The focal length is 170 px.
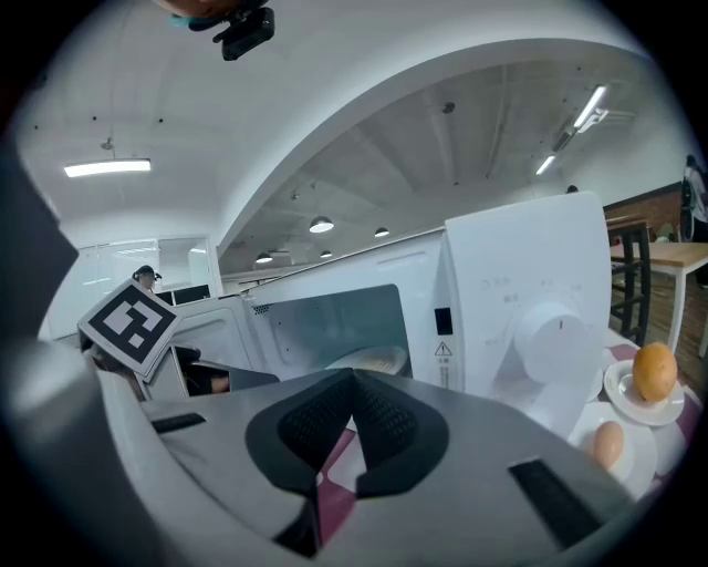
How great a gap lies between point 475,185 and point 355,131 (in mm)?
3258

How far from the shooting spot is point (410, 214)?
4324mm

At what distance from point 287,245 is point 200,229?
313.9 cm

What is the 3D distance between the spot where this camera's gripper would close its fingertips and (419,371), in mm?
75

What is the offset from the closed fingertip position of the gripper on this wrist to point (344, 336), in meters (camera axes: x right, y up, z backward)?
(-0.019, -0.108, -0.376)

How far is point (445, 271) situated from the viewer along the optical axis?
0.110 metres

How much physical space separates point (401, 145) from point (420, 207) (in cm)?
201.2

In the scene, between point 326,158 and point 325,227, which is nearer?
point 326,158

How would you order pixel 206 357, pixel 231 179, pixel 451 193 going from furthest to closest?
pixel 451 193
pixel 231 179
pixel 206 357

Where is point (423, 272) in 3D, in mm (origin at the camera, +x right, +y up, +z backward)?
(52, 7, -119)

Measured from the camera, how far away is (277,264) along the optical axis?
5596mm

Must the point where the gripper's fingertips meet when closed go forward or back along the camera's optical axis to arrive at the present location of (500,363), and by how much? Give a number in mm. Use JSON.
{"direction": "back", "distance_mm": 36}

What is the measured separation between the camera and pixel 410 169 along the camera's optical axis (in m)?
3.114

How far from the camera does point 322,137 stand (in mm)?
1103

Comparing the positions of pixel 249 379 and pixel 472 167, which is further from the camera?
pixel 472 167

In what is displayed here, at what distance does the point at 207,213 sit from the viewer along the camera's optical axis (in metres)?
2.387

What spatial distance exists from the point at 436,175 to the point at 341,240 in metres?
3.584

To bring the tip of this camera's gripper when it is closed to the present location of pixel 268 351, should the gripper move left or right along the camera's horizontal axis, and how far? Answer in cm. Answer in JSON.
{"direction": "left", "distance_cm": 16.0}

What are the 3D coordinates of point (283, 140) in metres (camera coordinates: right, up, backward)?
(-0.653, 1.332, -1.215)

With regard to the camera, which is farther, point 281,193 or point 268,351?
point 281,193

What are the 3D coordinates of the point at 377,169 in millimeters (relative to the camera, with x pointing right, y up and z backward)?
(504, 2326, -3062)

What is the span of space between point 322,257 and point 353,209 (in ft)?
8.340

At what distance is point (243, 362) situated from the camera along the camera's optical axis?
25.8 centimetres

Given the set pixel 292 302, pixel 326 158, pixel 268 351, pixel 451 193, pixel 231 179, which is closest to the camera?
pixel 268 351

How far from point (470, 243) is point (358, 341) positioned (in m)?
0.444

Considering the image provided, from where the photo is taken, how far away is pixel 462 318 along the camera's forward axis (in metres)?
0.081

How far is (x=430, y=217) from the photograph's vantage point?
4077 millimetres
